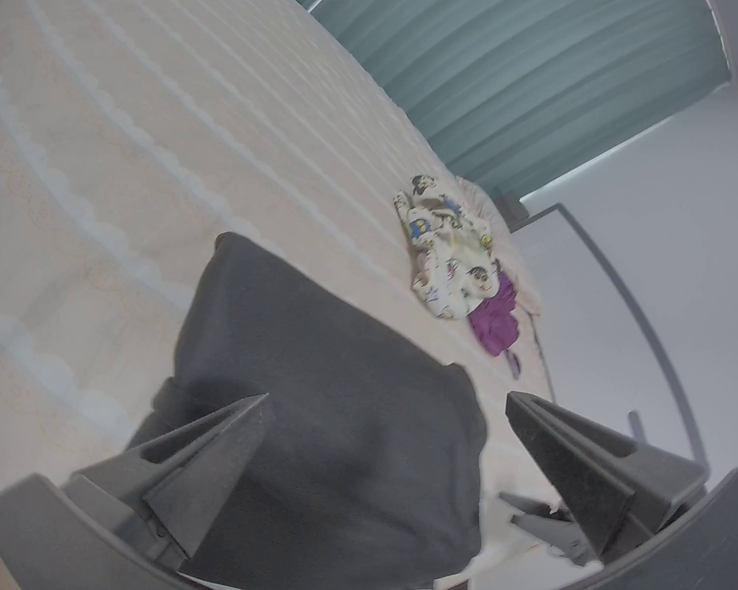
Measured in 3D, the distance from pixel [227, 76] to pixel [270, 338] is 0.325 metres.
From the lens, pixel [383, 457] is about 0.155 metres away.
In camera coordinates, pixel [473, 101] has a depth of 1.143 metres.
